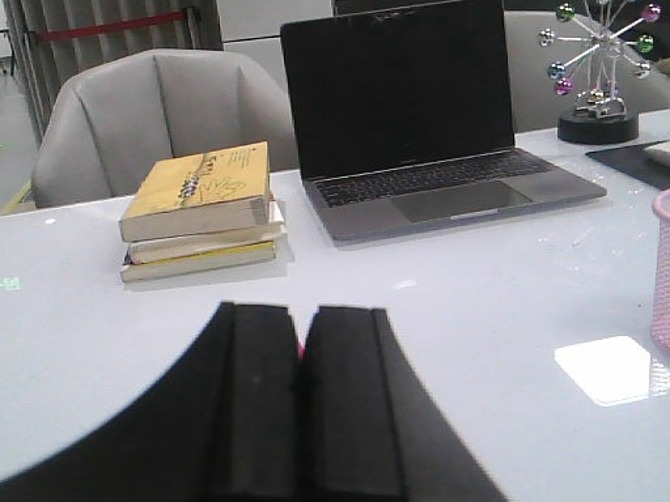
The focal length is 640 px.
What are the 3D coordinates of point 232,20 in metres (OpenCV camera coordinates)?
(-0.517, -1.164, 3.155)

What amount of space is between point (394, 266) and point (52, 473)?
21.48 inches

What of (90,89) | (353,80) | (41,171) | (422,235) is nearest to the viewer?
(422,235)

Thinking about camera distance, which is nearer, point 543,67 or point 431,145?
point 431,145

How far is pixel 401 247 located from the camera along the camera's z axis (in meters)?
0.65

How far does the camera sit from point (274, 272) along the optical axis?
24.41 inches

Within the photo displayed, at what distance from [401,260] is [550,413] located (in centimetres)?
24.0

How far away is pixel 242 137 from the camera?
115.6 cm

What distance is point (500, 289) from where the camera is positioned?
0.55 metres

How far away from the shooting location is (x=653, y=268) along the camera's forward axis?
0.56m

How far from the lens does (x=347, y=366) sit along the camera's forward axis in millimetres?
99

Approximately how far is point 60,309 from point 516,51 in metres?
0.92

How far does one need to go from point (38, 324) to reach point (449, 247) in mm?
387

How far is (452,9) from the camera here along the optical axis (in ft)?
2.72

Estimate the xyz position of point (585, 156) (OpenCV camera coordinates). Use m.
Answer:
(0.326, -0.125, 0.853)

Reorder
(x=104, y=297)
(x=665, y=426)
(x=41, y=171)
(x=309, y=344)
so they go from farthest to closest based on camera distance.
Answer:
(x=41, y=171)
(x=104, y=297)
(x=665, y=426)
(x=309, y=344)

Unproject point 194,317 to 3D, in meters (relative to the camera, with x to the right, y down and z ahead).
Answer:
(-0.121, 0.057, 0.554)

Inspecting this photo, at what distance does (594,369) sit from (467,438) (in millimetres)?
110

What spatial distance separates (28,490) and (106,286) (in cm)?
59.3

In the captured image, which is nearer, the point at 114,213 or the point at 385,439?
the point at 385,439

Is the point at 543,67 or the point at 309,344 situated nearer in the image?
the point at 309,344

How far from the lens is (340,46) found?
2.656ft

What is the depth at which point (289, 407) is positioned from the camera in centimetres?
9.0
